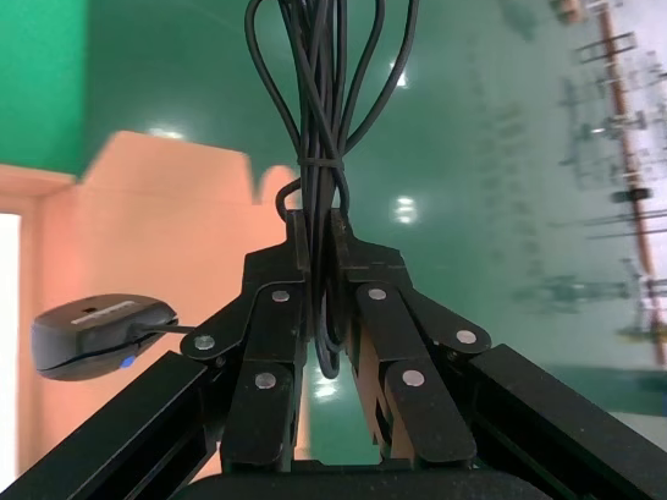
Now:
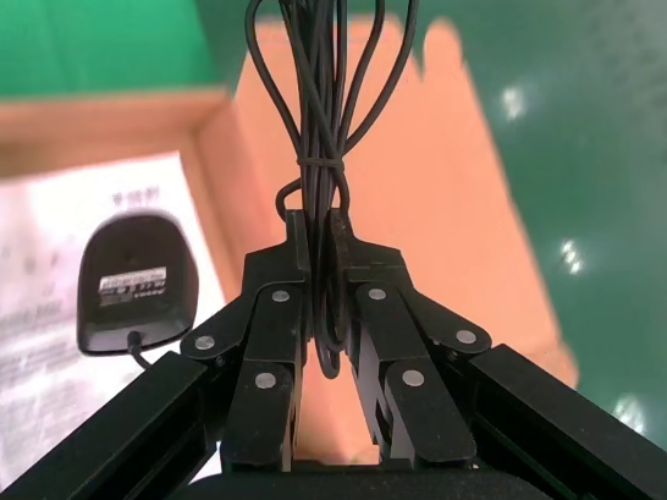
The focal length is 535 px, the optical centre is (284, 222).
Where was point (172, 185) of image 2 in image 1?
[5, 240]
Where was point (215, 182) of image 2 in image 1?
[44, 247]
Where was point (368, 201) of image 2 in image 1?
[171, 298]
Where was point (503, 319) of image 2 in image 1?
hidden
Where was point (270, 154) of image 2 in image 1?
[93, 241]
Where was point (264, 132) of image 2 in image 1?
[94, 221]
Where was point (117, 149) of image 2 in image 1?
out of view
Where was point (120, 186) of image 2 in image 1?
out of view
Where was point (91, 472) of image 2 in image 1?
on the gripper
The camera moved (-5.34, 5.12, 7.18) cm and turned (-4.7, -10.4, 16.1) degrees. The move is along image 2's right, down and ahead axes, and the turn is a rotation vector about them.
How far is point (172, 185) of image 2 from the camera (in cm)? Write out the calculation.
In image 1: (5, 240)
Lens distortion: small
With the camera's turn undone = (5, 240) rotated by (4.7, 10.4, -16.1) degrees = (127, 255)
Shift in y = 255 - 185 = 70 px
Pixels from centre = 255 - 222 = 33 px
Depth = (focal length * move down - pixels from centre * move ahead) / shift = (535 * 5.12 - 33 * 7.18) / 70 = (2739.2 - 236.94) / 70 = 2502.26 / 70 = 35.7 cm
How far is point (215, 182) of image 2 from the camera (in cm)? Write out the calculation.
In image 1: (44, 247)
Lens distortion: small
With the camera's turn undone = (44, 247) rotated by (4.7, 10.4, -16.1) degrees = (162, 252)
Shift in y = 252 - 182 = 70 px
Pixels from centre = 252 - 222 = 30 px
Depth = (focal length * move down - pixels from centre * move ahead) / shift = (535 * 5.12 - 30 * 7.18) / 70 = (2739.2 - 215.4) / 70 = 2523.8 / 70 = 36.1 cm
